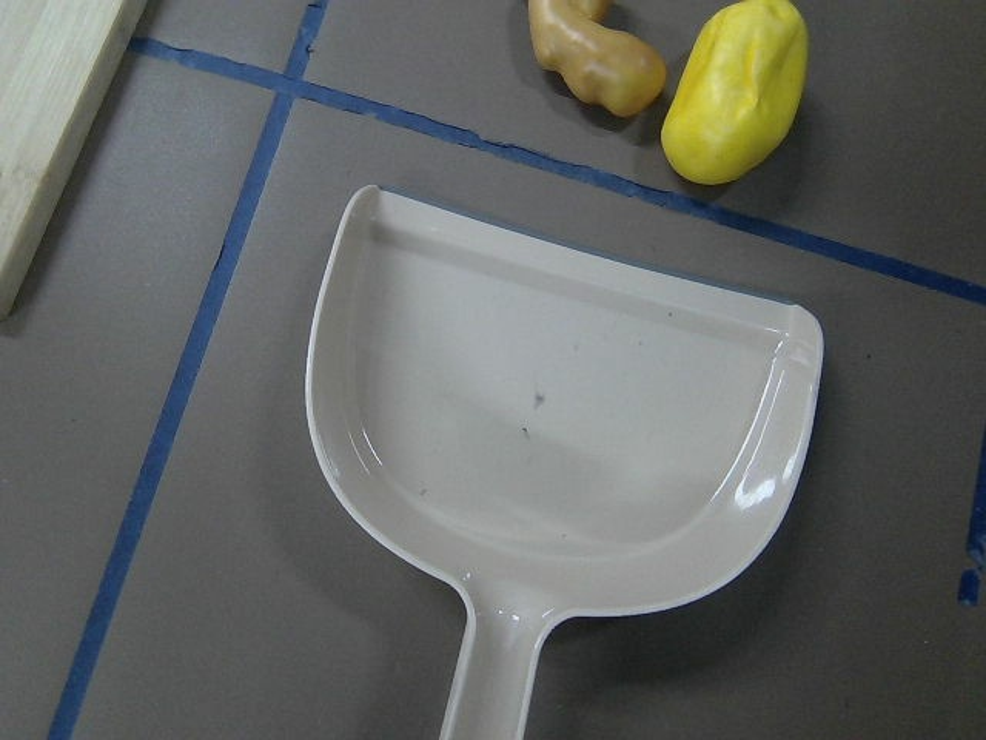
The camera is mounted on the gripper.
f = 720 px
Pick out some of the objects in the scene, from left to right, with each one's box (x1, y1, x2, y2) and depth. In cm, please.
- light wooden board: [0, 0, 145, 319]; 35.2 cm
- white plastic dustpan: [307, 187, 823, 740]; 35.0 cm
- light brown toy cashew: [528, 0, 667, 117]; 35.9 cm
- yellow toy potato: [661, 0, 809, 185]; 33.9 cm

